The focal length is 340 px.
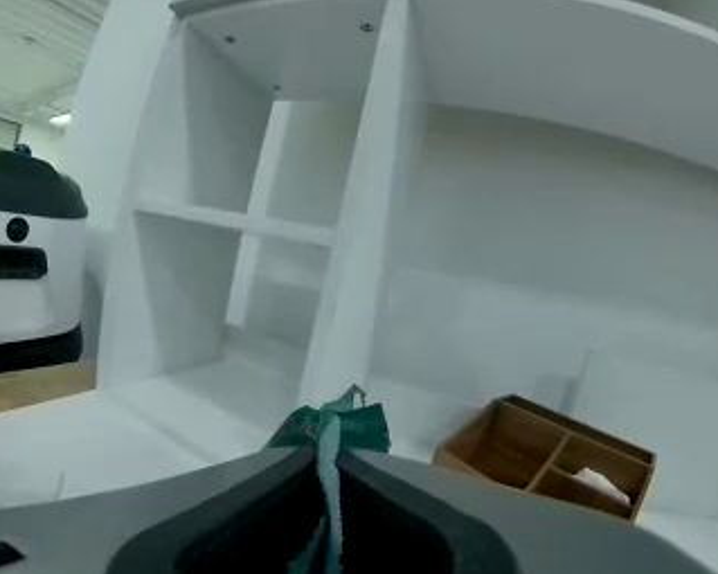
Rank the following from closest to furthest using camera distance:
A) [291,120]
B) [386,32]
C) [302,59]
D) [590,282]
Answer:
[386,32], [302,59], [590,282], [291,120]

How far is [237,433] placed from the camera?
36.5 centimetres

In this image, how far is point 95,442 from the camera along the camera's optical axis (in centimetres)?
26.6

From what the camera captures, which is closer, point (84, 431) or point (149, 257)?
point (84, 431)

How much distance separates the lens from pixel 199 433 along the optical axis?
0.343m

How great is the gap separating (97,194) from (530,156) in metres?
1.154

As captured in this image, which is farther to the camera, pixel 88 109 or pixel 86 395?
pixel 88 109

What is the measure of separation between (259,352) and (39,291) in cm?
55.9

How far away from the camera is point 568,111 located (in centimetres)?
40.0

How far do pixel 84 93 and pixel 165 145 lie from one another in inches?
46.26

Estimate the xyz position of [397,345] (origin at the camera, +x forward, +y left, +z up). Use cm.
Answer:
(53.8, -6.1, -9.3)

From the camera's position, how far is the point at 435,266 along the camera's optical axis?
1.711 ft

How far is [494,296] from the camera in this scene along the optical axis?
495mm

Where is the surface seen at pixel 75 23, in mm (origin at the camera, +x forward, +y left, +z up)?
(1709, 2153, 2077)

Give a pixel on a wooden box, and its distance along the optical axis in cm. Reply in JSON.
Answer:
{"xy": [559, 462], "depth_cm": 32.1}

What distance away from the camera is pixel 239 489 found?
0.072 meters

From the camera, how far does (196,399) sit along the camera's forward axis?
1.343 ft

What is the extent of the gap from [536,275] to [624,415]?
241mm
